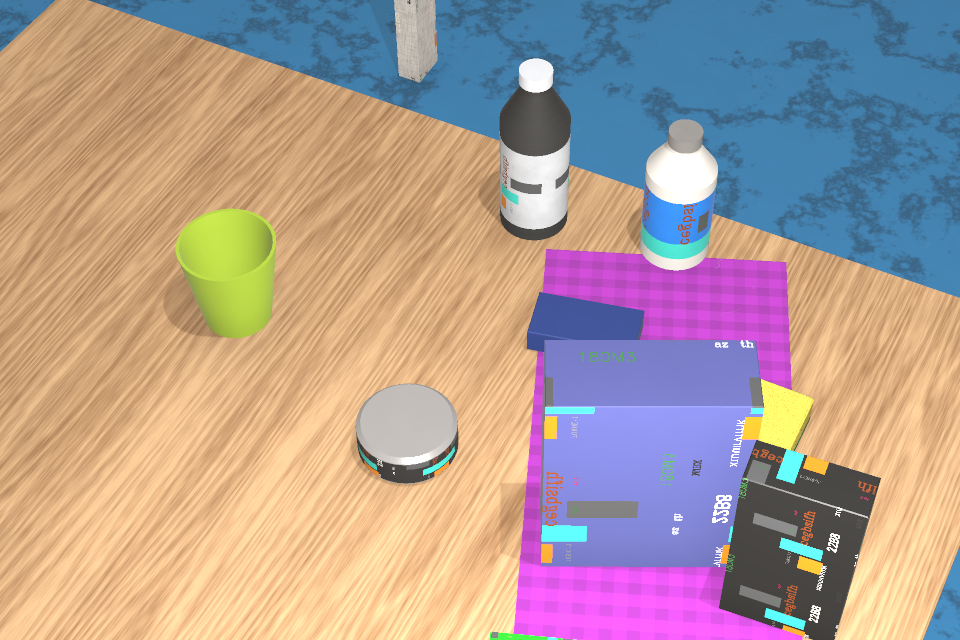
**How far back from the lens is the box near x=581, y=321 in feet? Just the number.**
5

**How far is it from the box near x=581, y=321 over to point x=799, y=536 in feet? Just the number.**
1

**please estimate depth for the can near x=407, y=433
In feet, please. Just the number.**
5

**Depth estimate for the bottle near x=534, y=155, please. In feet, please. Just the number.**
5

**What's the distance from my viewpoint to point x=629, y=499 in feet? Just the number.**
4

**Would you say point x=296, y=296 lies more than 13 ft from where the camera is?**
no

